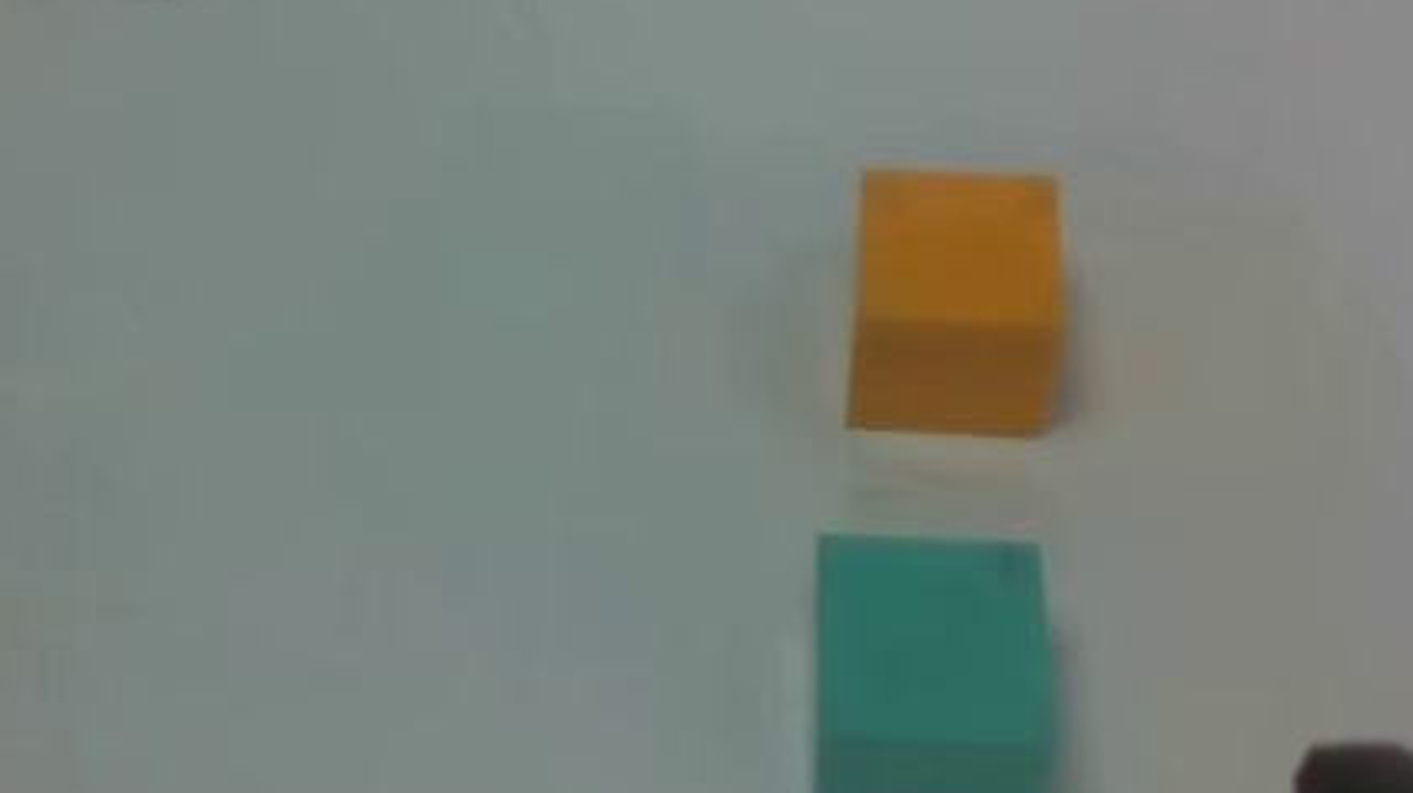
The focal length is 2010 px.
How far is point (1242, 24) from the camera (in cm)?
50.4
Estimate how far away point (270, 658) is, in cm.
41.2
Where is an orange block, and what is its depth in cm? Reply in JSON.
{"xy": [960, 306], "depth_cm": 40.7}
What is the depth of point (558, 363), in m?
0.455
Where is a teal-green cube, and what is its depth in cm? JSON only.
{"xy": [940, 698], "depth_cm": 35.6}
